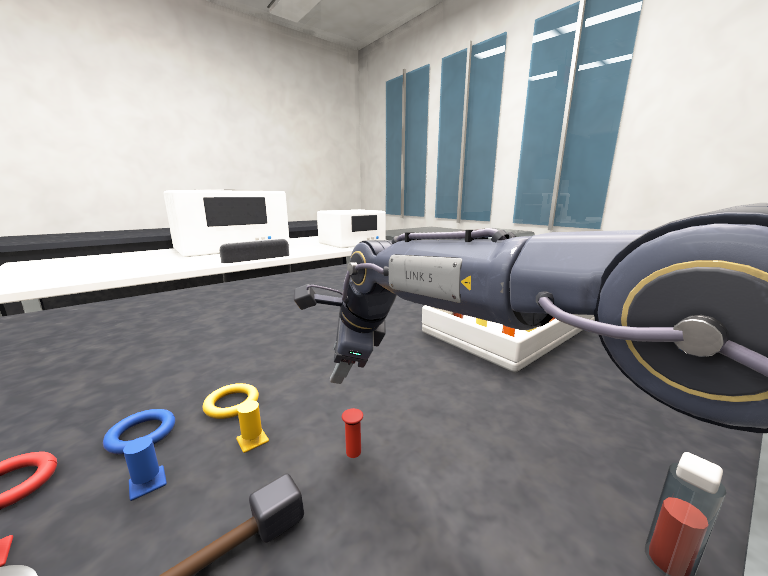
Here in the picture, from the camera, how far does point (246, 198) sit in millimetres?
2907

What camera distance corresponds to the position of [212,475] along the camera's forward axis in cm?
52.6

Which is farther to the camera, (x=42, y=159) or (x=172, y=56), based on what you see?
(x=172, y=56)

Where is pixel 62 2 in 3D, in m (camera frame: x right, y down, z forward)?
(-3.769, -3.347, 3.756)

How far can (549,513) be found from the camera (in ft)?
1.521

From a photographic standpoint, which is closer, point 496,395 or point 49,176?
point 496,395

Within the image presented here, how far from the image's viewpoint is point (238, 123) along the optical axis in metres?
5.162

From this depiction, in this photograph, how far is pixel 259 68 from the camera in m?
5.181

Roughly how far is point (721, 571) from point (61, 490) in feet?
3.027

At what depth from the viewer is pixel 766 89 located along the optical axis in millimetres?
2525

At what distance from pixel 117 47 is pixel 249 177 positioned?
2.128m

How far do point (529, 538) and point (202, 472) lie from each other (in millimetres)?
508

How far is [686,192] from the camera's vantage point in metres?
2.979

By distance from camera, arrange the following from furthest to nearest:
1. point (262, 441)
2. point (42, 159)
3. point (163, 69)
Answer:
point (163, 69) → point (42, 159) → point (262, 441)

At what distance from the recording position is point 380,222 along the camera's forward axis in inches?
133.90

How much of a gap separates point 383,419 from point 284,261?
2273 mm

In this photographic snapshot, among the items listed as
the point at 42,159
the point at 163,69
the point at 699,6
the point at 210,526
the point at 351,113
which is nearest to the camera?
the point at 210,526

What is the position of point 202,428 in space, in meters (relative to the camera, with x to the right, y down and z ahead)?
(-0.358, 0.277, 0.632)

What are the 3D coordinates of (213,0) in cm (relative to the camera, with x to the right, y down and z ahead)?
(-243.5, -410.5, 457.5)

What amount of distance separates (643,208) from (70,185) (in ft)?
22.102

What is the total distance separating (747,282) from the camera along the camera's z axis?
11.8 centimetres

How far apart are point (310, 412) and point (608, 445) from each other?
1.891 feet

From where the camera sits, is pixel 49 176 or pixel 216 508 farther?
pixel 49 176
